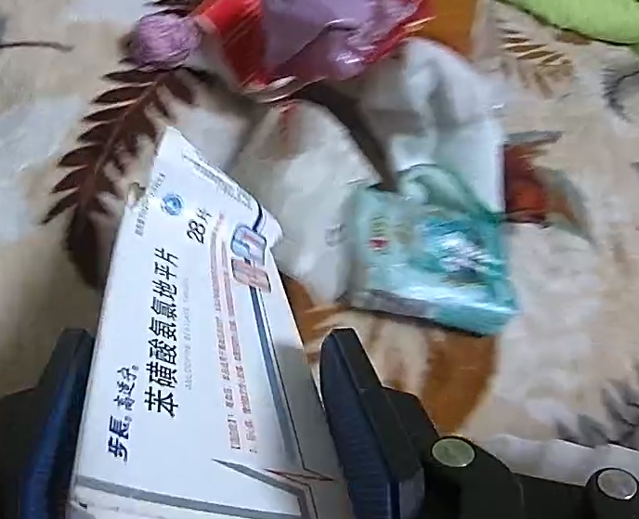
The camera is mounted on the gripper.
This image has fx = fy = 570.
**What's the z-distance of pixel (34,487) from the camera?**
Depth: 7.1 centimeters.

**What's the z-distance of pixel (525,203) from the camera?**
Depth: 28.0 centimeters.

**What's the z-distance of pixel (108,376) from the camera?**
Depth: 9.7 centimeters.

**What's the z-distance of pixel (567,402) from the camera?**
Depth: 24.2 centimeters.

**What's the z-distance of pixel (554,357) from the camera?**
Depth: 25.5 centimeters.

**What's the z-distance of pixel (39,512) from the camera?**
Depth: 7.0 centimeters.

